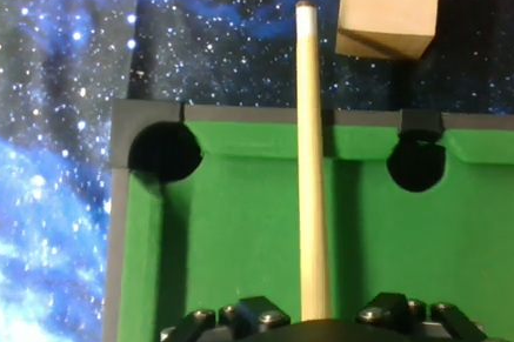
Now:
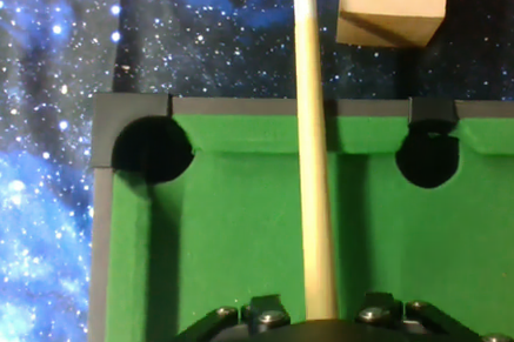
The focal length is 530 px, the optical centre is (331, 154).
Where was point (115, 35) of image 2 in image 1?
[131, 43]
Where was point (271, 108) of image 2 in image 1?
[273, 117]
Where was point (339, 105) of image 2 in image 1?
[336, 115]
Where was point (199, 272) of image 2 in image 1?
[205, 264]
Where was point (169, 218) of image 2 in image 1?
[179, 215]
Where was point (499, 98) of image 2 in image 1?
[486, 109]
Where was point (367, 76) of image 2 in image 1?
[364, 86]
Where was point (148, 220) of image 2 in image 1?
[160, 216]
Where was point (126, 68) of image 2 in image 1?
[140, 74]
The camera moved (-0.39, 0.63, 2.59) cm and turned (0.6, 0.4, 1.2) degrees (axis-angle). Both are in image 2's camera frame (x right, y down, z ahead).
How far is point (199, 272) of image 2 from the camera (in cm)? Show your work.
Same point in image 1: (205, 264)
Lens distortion: small
With the camera's turn undone = (205, 264) rotated by (-0.6, -0.4, -1.2) degrees = (203, 273)
Disparity in x = 203 - 199 = 4 px, too small to triangulate
Depth by eye ≈ 28.1 cm
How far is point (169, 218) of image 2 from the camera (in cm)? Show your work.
Same point in image 1: (179, 215)
Lens distortion: small
With the camera's turn undone = (179, 215) rotated by (-0.6, -0.4, -1.2) degrees = (176, 224)
Disparity in x = 176 - 169 = 7 px, too small to triangulate
Depth by eye ≈ 28.2 cm
